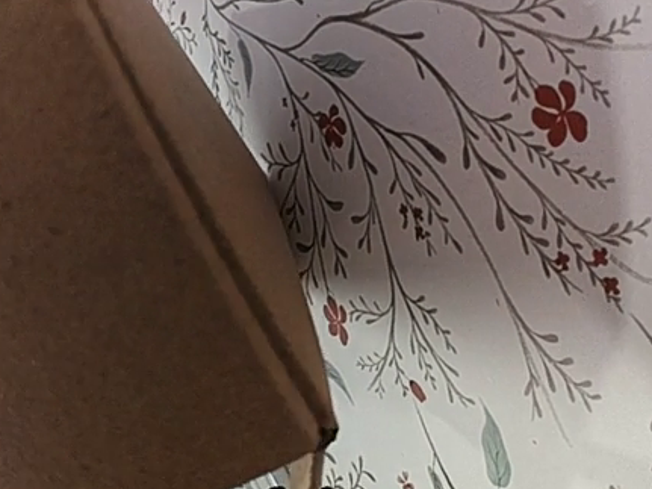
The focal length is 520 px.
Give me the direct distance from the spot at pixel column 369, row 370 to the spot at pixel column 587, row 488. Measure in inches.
3.7 in.
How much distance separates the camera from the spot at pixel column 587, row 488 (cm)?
10.8 cm.
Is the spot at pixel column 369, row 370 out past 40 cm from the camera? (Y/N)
N.
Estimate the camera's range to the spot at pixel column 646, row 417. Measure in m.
0.093 m.
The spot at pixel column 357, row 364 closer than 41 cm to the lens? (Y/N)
Y.
